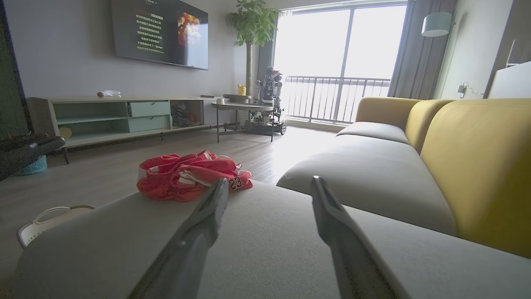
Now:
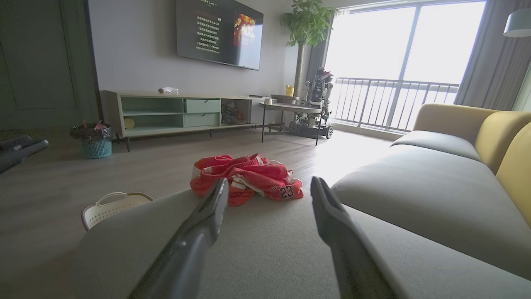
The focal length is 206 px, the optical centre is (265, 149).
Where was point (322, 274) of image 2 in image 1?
[265, 247]
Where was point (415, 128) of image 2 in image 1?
[356, 119]
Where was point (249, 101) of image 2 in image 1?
[201, 102]
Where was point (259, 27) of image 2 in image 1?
[205, 26]
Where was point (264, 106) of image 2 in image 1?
[217, 106]
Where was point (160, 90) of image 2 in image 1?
[99, 94]
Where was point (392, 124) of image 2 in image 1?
[338, 118]
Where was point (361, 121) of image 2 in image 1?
[312, 116]
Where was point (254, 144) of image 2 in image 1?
[210, 145]
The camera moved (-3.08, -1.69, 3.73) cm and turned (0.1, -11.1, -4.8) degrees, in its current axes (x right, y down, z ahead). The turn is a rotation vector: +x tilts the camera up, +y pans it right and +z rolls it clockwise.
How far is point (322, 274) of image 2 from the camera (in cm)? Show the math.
In image 1: (265, 247)
Lens distortion: small
Without the rotation = (265, 247) rotated by (-0.1, 11.1, 4.8) degrees = (297, 250)
Shift in x = 297 - 322 = -25 px
Pixels from centre = 297 - 265 = 32 px
Depth = (focal length * move right - pixels from centre * move ahead) / shift = (206 * (-3.08) - 32 * 3.73) / (-25) = (-634.48 - 119.36) / (-25) = -753.84 / (-25) = 30.2 cm
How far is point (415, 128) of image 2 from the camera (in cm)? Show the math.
In image 1: (356, 119)
Lens distortion: small
Without the rotation = (356, 119) rotated by (-0.1, 11.1, 4.8) degrees = (411, 126)
Shift in x = 411 - 415 = -4 px, too small to triangulate
Depth ≈ 230.6 cm
